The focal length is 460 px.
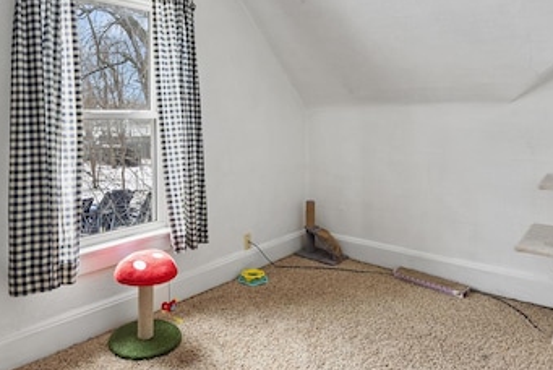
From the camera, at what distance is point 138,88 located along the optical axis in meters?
2.46

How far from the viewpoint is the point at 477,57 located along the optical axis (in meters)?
2.53

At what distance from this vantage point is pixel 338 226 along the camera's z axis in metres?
3.57

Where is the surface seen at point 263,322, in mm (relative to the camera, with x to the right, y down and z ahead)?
(-78, 703, 2497)

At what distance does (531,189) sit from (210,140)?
74.4 inches

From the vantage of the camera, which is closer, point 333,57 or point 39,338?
point 39,338

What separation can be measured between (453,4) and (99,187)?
206 centimetres

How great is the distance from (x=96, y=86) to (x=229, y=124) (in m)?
0.92

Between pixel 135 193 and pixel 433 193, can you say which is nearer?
pixel 135 193

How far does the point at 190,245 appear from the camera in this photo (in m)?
2.56

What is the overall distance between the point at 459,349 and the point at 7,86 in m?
2.34

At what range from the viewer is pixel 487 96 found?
276cm

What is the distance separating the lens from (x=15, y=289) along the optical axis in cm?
187

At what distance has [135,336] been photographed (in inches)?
88.7

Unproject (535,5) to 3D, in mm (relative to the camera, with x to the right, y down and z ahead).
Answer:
(1219, -853, 2141)

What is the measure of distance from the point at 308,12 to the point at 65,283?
78.9 inches

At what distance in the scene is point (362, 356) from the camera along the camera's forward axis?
7.17 feet

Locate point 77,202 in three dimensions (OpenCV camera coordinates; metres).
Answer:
(-0.90, 0.07, 2.02)

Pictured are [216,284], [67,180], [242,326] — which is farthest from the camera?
[216,284]

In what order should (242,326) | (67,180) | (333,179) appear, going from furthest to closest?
1. (333,179)
2. (242,326)
3. (67,180)

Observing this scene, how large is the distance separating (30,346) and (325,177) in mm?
2257

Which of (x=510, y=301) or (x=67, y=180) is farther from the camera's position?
(x=510, y=301)

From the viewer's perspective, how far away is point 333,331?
2409mm
